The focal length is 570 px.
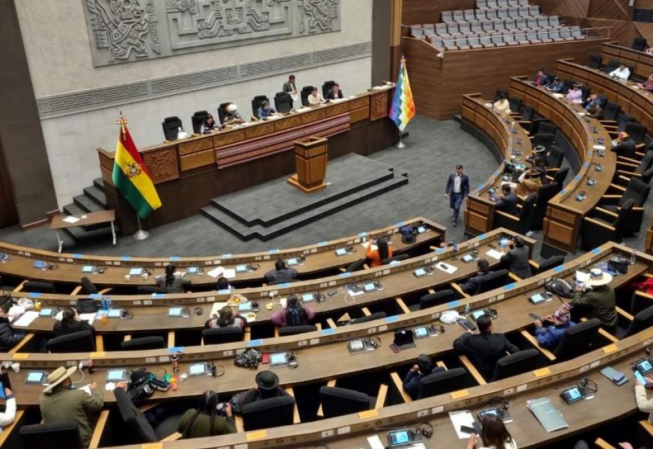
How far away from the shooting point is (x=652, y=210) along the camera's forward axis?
30.2 feet

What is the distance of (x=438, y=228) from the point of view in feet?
25.9

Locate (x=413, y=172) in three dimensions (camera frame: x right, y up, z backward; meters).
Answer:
(1.77, 1.07, -11.62)

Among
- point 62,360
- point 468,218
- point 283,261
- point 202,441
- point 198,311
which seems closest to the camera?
point 202,441

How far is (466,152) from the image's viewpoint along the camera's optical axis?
12.7 metres

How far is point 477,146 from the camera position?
1314 centimetres

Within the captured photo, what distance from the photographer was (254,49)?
1219 centimetres

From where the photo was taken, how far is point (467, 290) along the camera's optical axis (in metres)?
6.40

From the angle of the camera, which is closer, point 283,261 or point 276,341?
point 276,341

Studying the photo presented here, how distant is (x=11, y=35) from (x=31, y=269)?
159 inches

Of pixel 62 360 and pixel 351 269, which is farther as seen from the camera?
pixel 351 269

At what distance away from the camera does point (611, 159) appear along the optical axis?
9734 millimetres

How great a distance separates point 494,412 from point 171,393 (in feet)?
8.48

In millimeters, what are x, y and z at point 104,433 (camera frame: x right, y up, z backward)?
(-1726, -1624, -4430)

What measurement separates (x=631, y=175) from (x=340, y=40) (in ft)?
24.6

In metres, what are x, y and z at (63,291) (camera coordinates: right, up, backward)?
(-3.32, -0.85, -7.20)

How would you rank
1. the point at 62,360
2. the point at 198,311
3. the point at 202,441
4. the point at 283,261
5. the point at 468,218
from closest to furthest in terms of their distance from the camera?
the point at 202,441 → the point at 62,360 → the point at 198,311 → the point at 283,261 → the point at 468,218

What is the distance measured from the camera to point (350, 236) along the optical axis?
8.41 meters

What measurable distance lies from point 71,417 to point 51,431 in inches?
12.9

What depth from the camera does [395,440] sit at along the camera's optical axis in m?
4.02

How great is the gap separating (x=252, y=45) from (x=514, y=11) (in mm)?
9594

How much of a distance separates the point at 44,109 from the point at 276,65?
16.7ft

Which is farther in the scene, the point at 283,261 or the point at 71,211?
the point at 71,211
